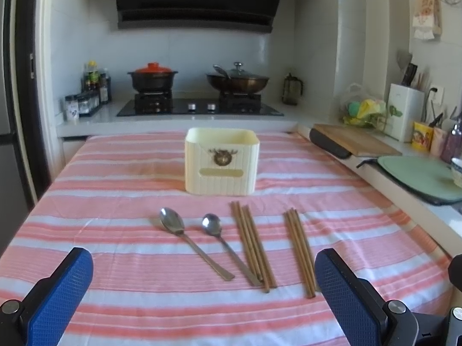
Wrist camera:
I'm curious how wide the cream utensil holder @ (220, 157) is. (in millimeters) My estimate is 157 mm.
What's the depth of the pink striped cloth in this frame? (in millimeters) I'd estimate 282 mm.
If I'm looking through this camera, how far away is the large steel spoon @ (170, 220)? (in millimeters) It's 478 mm away.
